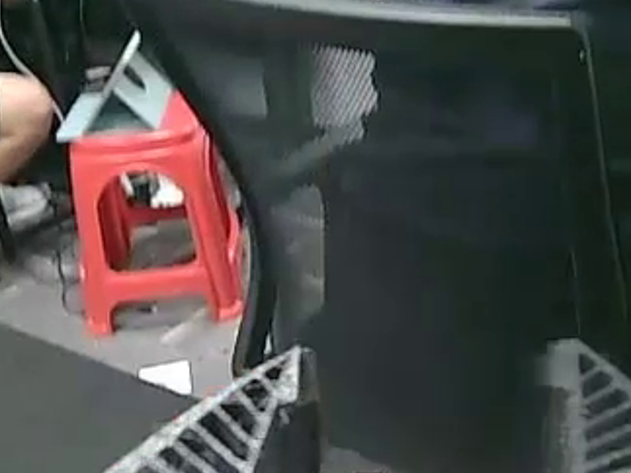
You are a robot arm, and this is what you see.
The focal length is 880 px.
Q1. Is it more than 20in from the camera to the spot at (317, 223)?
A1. yes

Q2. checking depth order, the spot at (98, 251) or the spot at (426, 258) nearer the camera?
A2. spot at (426, 258)

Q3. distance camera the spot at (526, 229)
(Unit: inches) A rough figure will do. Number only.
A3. 24

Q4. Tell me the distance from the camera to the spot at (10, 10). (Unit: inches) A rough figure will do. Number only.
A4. 58

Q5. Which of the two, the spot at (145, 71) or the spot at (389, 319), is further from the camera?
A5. spot at (145, 71)

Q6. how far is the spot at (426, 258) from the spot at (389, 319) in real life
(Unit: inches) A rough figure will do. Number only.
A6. 3

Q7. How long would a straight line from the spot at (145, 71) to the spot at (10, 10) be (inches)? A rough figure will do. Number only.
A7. 11

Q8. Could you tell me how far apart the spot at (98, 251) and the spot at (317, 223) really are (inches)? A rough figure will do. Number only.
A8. 31

